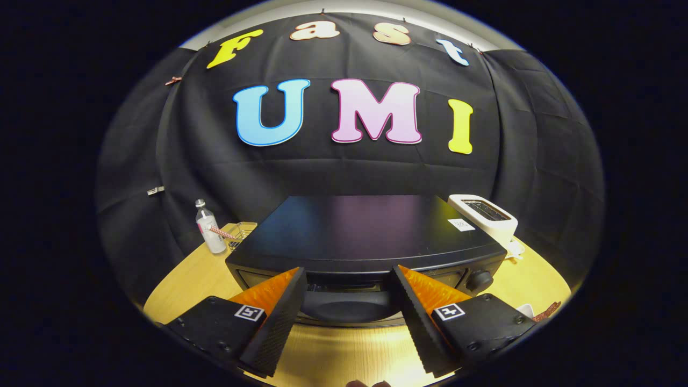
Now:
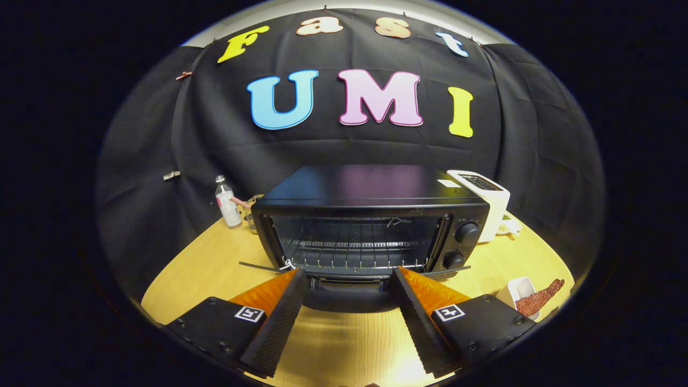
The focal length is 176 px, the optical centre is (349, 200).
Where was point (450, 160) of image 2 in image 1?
[448, 179]
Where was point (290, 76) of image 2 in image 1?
[279, 86]
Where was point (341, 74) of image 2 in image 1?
[334, 84]
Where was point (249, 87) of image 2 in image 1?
[236, 97]
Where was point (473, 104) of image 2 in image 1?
[473, 117]
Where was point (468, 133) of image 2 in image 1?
[468, 149]
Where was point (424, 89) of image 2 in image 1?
[424, 102]
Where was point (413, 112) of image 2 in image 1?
[411, 128]
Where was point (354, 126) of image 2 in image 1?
[347, 143]
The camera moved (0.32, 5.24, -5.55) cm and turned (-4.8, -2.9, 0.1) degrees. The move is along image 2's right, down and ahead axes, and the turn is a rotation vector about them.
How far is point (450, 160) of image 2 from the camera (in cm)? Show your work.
Same point in image 1: (448, 179)
Lens distortion: too large to triangulate
Depth ≈ 74.0 cm
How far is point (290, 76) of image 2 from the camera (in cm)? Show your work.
Same point in image 1: (279, 86)
Lens distortion: too large to triangulate
Depth ≈ 52.7 cm
